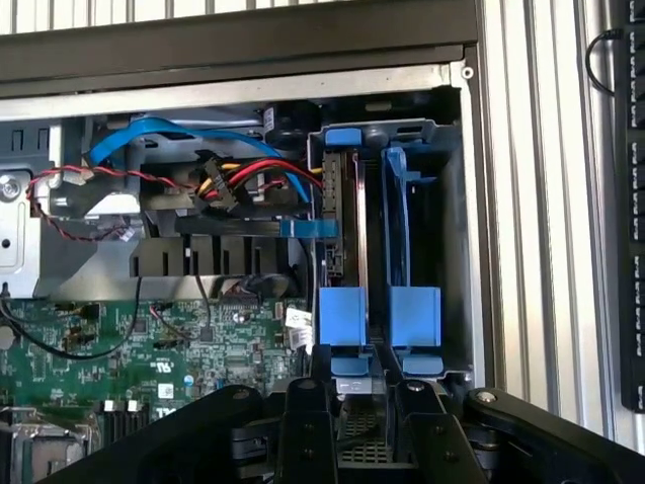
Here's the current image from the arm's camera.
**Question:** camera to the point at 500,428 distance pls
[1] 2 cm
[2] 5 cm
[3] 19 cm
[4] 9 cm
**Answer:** 4

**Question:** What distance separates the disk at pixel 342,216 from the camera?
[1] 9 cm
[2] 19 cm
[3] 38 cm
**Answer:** 2

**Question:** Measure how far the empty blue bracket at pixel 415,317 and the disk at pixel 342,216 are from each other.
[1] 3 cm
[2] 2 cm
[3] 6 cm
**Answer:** 3

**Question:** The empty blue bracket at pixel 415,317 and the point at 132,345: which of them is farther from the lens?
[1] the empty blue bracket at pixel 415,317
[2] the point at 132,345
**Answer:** 2

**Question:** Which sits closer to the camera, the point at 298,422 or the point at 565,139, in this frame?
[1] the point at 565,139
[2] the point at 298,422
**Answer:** 2

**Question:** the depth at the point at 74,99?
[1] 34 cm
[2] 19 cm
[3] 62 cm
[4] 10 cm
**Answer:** 2

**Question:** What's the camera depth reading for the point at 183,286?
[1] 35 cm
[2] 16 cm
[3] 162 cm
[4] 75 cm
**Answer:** 1

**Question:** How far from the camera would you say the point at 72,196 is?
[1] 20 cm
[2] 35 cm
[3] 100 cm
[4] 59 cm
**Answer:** 1

